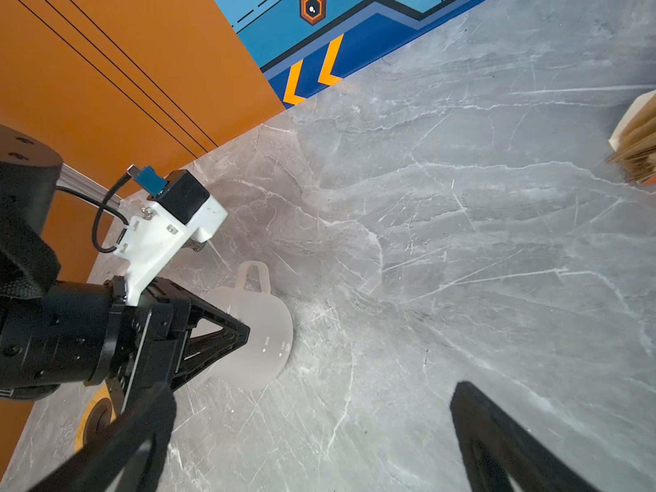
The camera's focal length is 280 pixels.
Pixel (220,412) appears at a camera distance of 33 cm.
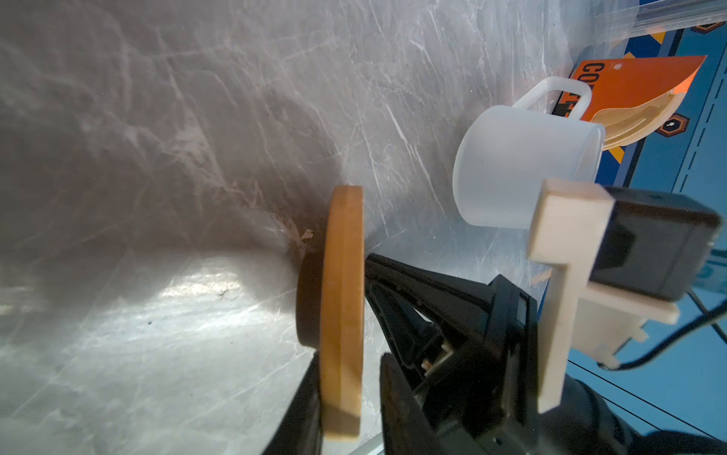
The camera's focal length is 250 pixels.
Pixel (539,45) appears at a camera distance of 28 cm.
